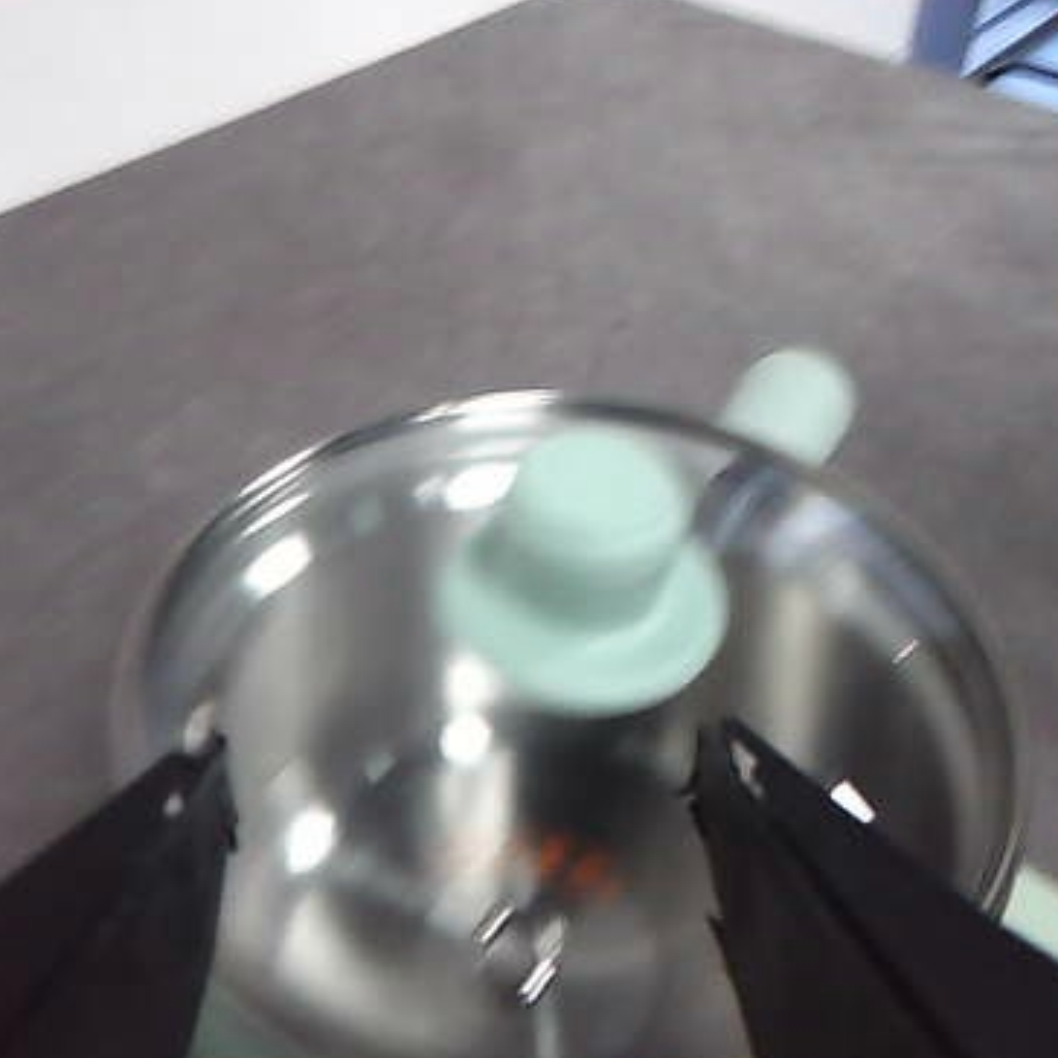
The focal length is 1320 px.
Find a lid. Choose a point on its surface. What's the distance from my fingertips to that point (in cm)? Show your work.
Where the fingertips would meet: pixel (479, 768), depth ≈ 12.3 cm
Lid: pixel (463, 632), depth ≈ 22.7 cm
Ahead = object depth − fingertip depth = 22.7 − 12.3 = 10.4 cm
Right of the fingertips ≈ -0.2 cm
Down from the fingertips ≈ 0.1 cm
Straight-line distance = √(ahead² + right² + down²) = √(10.4² + (-0.2)² + 0.1²) = 10.4 cm
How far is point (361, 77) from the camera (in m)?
0.805
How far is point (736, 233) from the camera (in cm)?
66.6
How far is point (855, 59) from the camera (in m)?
0.846
